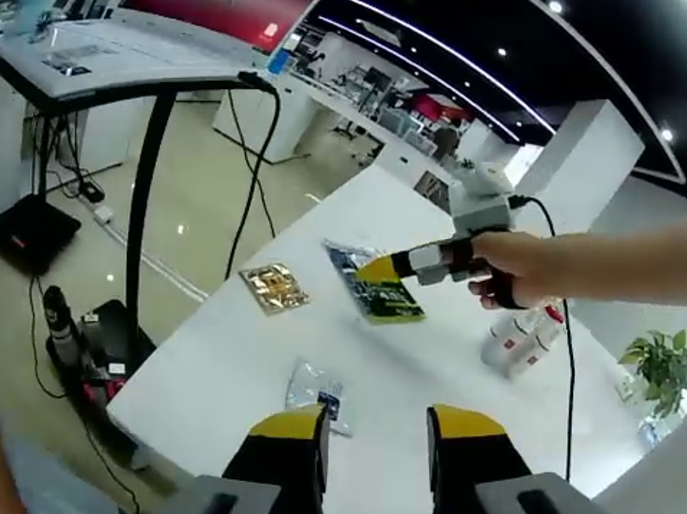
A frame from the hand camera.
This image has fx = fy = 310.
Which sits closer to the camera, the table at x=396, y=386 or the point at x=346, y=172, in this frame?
table at x=396, y=386
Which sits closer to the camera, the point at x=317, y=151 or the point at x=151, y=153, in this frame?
point at x=151, y=153
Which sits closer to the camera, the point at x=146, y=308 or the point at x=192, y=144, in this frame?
point at x=146, y=308
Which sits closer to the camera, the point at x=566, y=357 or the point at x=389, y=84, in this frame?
point at x=566, y=357
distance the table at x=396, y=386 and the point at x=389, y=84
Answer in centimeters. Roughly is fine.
597
